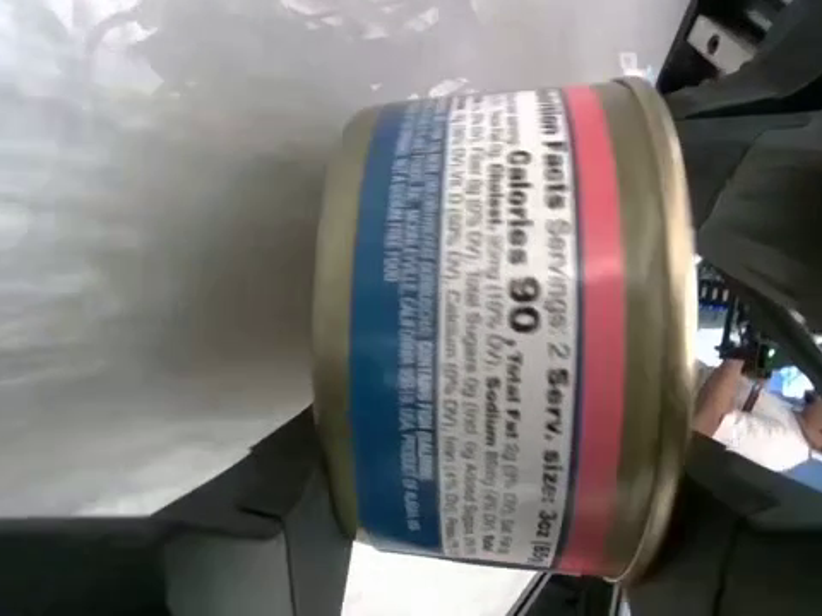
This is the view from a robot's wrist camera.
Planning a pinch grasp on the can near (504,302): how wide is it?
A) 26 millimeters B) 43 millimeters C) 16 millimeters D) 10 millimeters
B
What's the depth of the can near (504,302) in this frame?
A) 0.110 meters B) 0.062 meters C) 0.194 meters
B
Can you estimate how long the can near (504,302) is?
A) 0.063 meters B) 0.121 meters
A
